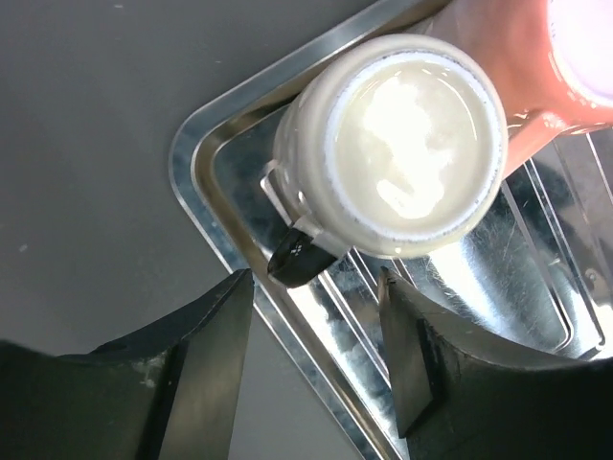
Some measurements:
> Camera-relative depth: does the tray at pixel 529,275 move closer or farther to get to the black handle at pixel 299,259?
closer
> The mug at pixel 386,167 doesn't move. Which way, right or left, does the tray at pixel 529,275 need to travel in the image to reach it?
left
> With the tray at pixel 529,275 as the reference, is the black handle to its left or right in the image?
left
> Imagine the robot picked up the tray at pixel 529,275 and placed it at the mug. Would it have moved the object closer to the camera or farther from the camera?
closer
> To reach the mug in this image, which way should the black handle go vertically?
up
